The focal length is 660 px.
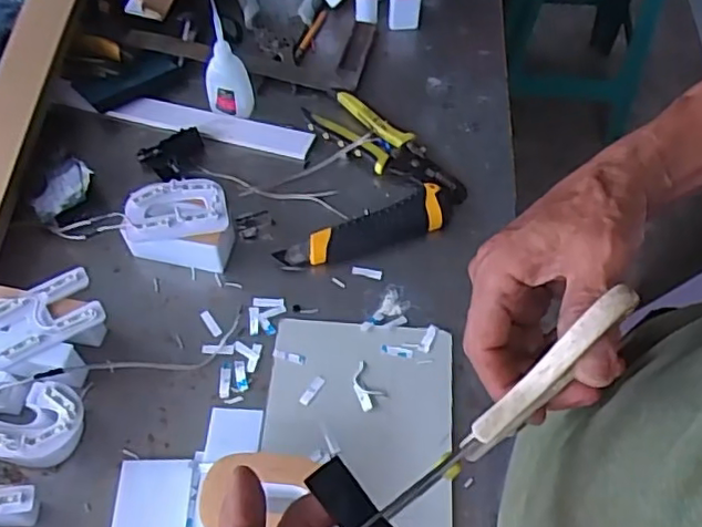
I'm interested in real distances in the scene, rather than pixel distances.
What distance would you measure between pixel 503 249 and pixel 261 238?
30.6cm

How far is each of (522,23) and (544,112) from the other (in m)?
0.253

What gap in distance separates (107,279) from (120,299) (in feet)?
0.081

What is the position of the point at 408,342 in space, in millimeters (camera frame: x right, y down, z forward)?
(45, 63, 528)

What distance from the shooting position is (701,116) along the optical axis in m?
0.340

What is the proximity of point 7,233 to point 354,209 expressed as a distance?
1.004 feet

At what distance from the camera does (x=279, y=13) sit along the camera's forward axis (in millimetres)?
745

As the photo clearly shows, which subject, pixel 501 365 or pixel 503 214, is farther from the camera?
pixel 503 214

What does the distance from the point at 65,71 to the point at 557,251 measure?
554 mm

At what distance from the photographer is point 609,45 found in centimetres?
184.9

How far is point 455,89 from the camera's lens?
27.06 inches

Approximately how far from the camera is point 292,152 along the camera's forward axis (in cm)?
64.1

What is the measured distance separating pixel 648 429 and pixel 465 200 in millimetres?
362

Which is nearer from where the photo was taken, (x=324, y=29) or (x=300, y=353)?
(x=300, y=353)

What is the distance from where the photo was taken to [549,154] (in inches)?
66.13

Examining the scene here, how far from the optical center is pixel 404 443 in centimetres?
48.8

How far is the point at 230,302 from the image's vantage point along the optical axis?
1.820ft

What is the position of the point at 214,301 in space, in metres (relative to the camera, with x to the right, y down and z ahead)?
(-0.114, 0.032, 0.555)

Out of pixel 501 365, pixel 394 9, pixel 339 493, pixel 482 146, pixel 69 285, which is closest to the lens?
pixel 339 493

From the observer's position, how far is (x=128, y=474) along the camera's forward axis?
47.6 cm

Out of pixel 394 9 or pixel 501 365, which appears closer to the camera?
pixel 501 365

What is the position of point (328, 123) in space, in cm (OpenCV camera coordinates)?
(-2.2, -13.4, 63.4)

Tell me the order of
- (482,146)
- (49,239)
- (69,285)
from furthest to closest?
(482,146), (49,239), (69,285)
